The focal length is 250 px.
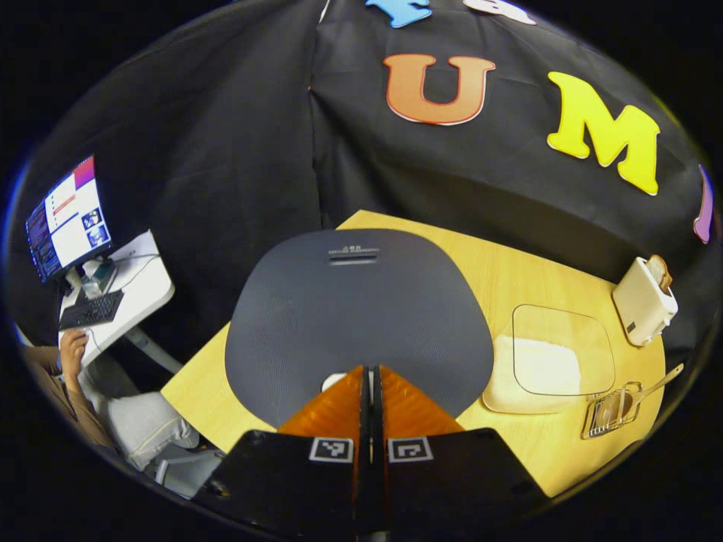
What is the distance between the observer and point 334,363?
0.153 metres

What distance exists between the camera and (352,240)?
0.260 meters

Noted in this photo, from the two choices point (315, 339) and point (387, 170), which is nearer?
point (315, 339)

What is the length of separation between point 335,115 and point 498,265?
67.2cm

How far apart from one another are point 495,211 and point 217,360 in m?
0.699

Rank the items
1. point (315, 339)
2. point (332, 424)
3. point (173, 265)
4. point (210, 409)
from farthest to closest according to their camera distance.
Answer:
point (173, 265), point (210, 409), point (315, 339), point (332, 424)

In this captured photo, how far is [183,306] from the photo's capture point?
0.766 metres

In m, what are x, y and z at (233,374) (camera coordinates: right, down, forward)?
(-0.099, 0.089, 0.148)

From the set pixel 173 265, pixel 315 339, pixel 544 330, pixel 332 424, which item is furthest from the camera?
pixel 173 265

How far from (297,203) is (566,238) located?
851 millimetres

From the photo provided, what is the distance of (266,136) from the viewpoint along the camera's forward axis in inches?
23.92

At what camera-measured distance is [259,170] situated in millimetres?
668

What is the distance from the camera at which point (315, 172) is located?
0.753 metres

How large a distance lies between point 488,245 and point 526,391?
45.0cm

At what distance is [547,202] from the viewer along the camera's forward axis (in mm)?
422

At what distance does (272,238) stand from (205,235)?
9.94 inches

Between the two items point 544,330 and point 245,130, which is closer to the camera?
point 544,330

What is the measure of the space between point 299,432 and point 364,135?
0.723m

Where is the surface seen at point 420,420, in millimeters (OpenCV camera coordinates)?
(23, 70, 78)

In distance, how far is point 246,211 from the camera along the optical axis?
2.405ft

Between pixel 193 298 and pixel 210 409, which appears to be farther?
pixel 193 298

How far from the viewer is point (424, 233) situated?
2.085 ft

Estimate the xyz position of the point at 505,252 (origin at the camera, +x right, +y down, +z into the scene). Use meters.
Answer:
(0.377, -0.056, 0.546)
